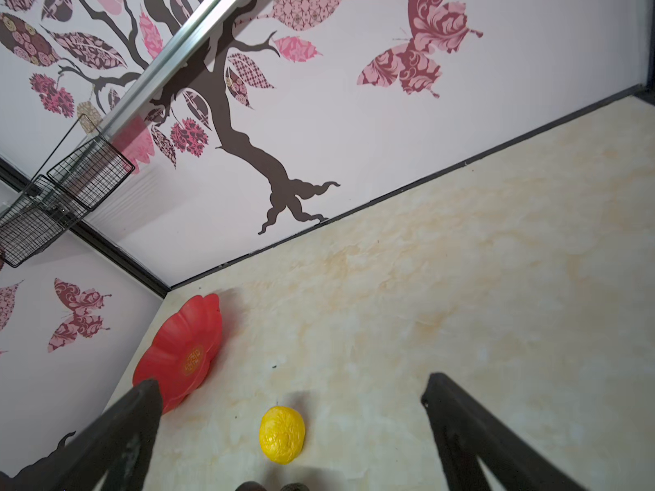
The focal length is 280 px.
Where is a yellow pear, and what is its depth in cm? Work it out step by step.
Location: (282, 433)
Edge pixels: (259, 430), (305, 440)
Size in the image = sqrt((305 - 259)^2 + (440 - 430)^2) = 47 px
Actual size ≈ 5.7 cm
Depth = focal length * actual size / size in the image = 280 * 5.7 / 47 = 34.0 cm
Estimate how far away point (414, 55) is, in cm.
45.1
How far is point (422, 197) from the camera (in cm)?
50.6
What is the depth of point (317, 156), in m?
0.584
